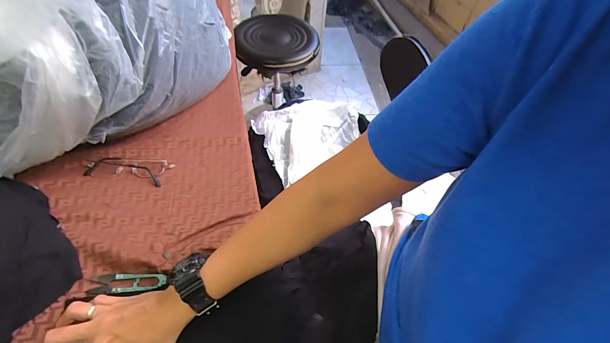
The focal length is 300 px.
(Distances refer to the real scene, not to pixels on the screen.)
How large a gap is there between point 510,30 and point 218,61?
54.6cm

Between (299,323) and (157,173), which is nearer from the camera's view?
(299,323)

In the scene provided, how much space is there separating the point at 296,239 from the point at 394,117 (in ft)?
0.583

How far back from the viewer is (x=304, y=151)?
0.706 metres

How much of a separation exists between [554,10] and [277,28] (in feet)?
3.392

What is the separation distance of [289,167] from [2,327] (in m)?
0.498

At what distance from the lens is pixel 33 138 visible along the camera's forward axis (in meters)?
0.389

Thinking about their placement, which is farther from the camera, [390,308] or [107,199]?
[107,199]

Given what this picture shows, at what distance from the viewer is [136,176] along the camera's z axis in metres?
0.501

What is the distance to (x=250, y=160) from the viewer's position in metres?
0.539

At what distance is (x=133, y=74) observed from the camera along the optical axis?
1.362ft

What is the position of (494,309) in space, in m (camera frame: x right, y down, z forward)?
(0.149, 0.109, 0.232)

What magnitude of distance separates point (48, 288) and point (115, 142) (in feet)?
0.827

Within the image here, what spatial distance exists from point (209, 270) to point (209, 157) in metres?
0.250

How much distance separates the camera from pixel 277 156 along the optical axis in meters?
0.714

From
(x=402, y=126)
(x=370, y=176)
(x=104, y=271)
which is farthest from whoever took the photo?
(x=104, y=271)

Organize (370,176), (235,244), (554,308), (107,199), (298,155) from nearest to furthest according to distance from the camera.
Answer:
(554,308)
(370,176)
(235,244)
(107,199)
(298,155)

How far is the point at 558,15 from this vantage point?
0.568 feet

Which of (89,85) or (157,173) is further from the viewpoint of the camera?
(157,173)

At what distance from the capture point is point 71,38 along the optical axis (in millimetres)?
353

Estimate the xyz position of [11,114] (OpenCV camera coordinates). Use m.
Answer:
(-0.387, -0.075, 0.390)

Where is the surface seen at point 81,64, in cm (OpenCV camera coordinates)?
(-27.3, -13.1, 36.0)

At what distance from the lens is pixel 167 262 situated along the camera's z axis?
0.414 m
